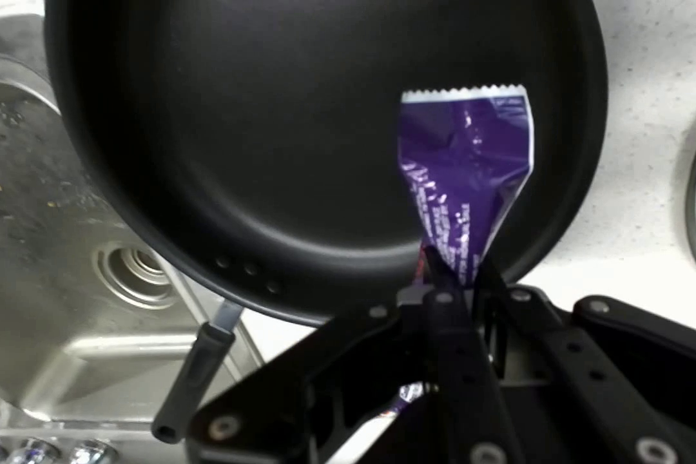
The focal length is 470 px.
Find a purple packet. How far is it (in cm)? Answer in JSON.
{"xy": [465, 149], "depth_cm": 14.8}
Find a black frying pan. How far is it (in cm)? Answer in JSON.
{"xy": [289, 128], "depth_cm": 30.2}
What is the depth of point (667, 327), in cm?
11.3
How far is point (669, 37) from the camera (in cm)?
24.4
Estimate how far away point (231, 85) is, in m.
0.28
